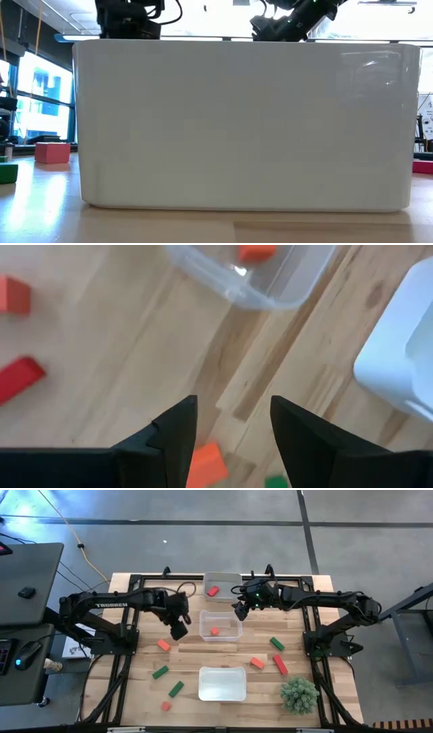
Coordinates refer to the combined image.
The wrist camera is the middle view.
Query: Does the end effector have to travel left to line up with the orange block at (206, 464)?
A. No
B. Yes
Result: B
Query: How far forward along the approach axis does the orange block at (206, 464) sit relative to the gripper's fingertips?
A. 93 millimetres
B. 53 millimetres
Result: A
